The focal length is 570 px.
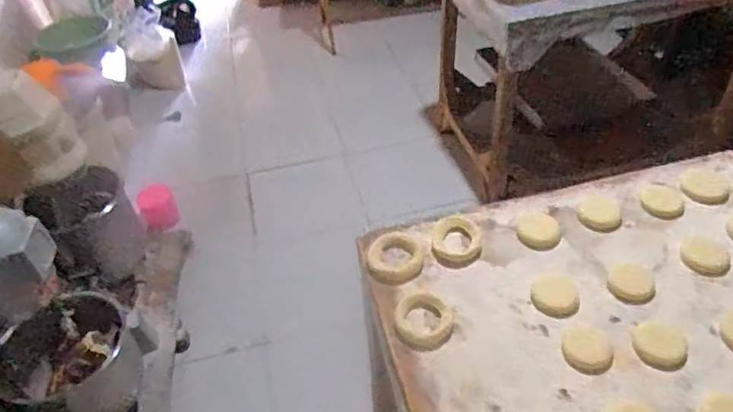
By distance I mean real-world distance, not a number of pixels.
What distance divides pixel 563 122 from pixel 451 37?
1.679 feet

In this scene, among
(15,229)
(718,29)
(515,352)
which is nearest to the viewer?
(515,352)

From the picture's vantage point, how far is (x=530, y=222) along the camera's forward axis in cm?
66.7

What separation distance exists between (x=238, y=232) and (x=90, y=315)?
0.724 meters

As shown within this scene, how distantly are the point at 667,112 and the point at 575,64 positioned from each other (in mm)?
374

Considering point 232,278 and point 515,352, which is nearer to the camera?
point 515,352

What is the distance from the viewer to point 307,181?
2170 millimetres

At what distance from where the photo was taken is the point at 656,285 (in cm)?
59.4

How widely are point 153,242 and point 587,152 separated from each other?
155.4 centimetres

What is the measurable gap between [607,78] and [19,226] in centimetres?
181.5

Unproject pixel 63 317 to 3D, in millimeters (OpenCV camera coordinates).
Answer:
(-714, 263, 1338)

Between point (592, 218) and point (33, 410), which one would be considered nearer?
point (592, 218)

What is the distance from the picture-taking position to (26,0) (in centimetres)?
235.1

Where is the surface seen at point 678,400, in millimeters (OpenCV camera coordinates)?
(276, 172, 502)

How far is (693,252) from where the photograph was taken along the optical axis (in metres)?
0.618

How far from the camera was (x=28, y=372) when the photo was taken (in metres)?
1.325

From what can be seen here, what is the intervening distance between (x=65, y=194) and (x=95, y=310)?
29.3cm

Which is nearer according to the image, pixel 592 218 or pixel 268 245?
pixel 592 218

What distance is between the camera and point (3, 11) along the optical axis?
2.200 meters

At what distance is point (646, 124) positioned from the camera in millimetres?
2010

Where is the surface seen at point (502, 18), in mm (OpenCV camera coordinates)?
(372, -511, 1548)

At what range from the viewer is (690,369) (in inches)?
20.60

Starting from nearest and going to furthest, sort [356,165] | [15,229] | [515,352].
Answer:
[515,352], [15,229], [356,165]
